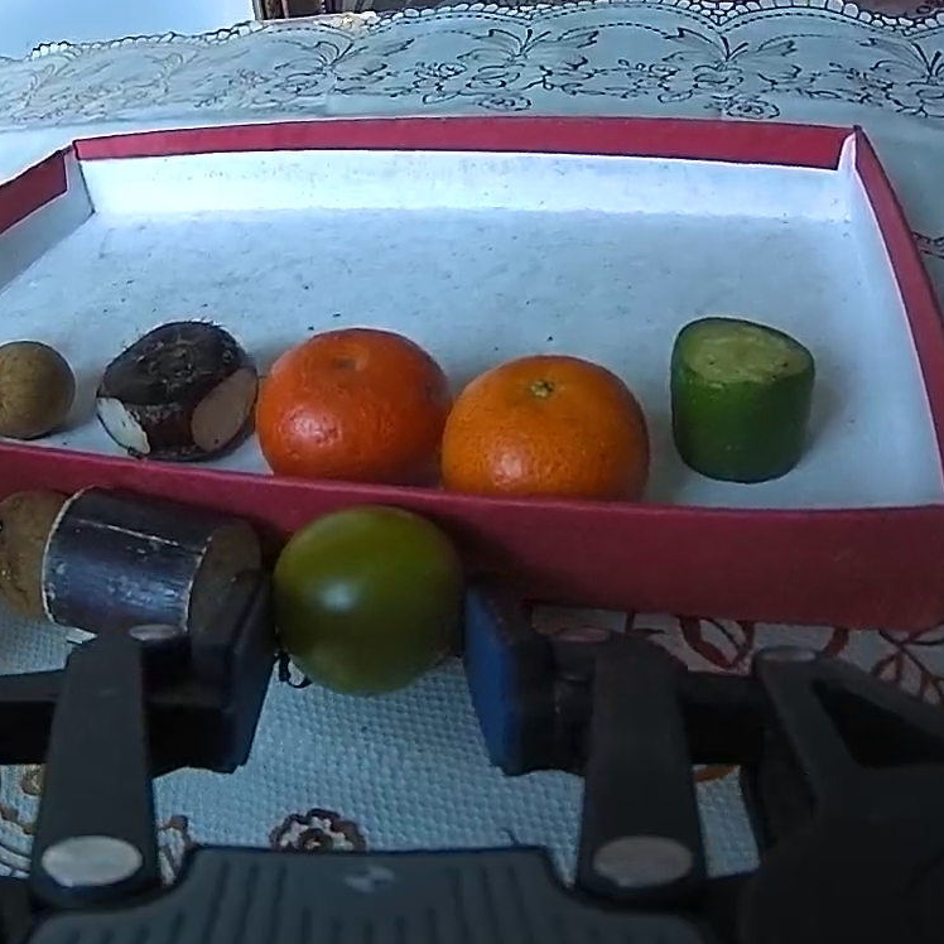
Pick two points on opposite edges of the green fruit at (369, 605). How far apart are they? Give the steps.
Real span ≈ 2.9 cm
Endpoints: (369, 507), (369, 696)
Span in the image = 696 − 507 = 189 px
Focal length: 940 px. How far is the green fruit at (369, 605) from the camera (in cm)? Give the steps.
Depth = focal length × real span / span in the image = 940 × 2.9 / 189 = 14.4 cm
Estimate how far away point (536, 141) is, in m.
0.317
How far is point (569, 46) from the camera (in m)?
0.513
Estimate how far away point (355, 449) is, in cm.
19.5
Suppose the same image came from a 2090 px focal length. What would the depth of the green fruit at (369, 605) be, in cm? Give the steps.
Depth = focal length × real span / span in the image = 2090 × 2.9 / 189 = 32.1 cm
